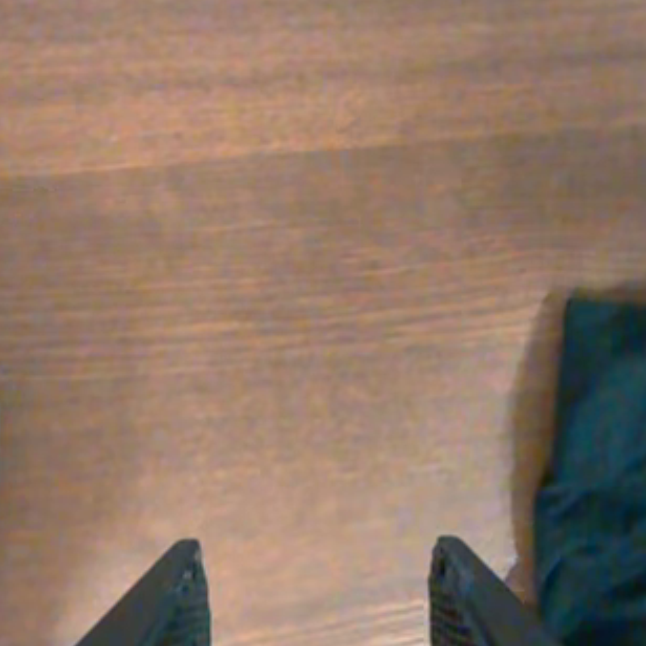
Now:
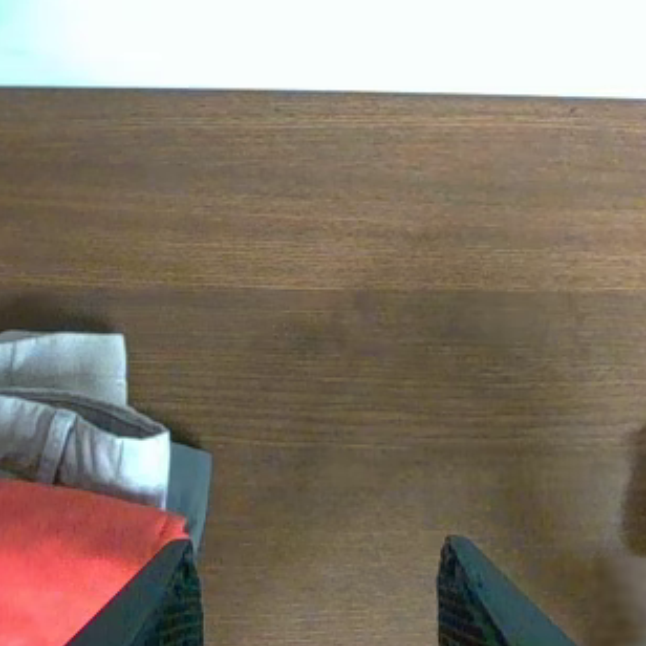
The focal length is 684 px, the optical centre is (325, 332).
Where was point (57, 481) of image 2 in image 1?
out of view
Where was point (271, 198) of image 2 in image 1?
[40, 45]
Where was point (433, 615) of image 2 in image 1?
[297, 563]
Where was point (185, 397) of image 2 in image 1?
out of view
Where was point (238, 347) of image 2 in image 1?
[18, 256]
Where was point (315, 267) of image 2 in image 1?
[110, 138]
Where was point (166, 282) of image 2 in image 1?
out of view
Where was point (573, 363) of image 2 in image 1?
[461, 236]
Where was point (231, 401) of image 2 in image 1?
[18, 329]
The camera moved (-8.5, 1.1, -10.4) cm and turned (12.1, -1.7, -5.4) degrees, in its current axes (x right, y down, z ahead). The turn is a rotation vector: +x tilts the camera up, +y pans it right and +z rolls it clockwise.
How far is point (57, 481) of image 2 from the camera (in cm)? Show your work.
Same point in image 1: out of view, so can't triangulate
Depth by eye ≈ 34.8 cm
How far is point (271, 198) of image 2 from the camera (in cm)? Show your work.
Same point in image 1: (40, 45)
Lens distortion: small
With the camera's turn undone = (40, 45) rotated by (-12.1, 1.7, 5.4) degrees = (101, 183)
Parallax in x = 101 − 271 = -170 px
Pixels from centre = 101 − 325 = -224 px
Depth = (focal length × move right − pixels from centre × move ahead) / parallax = (684 × (-8.5) − (-224) × (-10.4)) / (-170) = (-5814 − 2329.6) / (-170) = -8143.6 / (-170) = 47.9 cm
